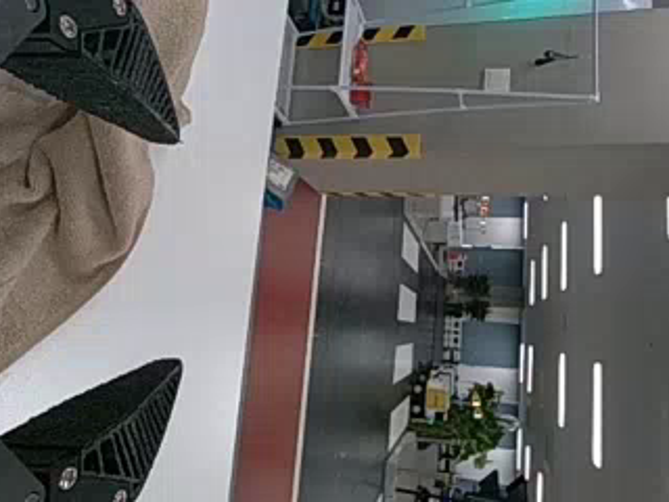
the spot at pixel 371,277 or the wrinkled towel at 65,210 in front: The wrinkled towel at 65,210
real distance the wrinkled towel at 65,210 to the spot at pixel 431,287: 11.14 metres
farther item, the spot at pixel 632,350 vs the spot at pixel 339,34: The spot at pixel 632,350
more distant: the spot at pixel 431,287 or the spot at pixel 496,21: The spot at pixel 431,287
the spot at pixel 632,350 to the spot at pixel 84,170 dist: 5.35 metres
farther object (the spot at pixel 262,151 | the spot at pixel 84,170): The spot at pixel 262,151
